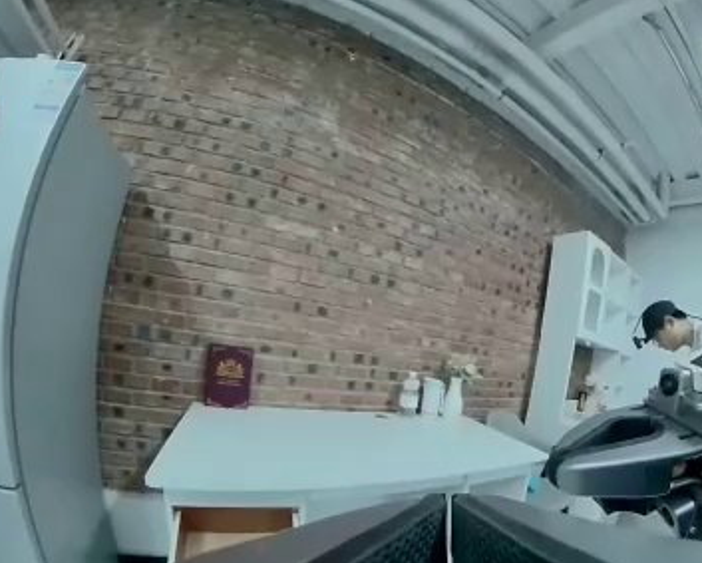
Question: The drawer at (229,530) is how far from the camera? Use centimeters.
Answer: About 59.6 cm

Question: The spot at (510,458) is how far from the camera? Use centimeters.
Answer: About 78.3 cm

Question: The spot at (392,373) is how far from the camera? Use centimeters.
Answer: About 128.3 cm

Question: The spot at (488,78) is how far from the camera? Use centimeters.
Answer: About 142.9 cm

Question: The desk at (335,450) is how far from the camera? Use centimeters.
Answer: About 78.1 cm

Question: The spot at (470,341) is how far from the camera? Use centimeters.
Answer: About 143.3 cm

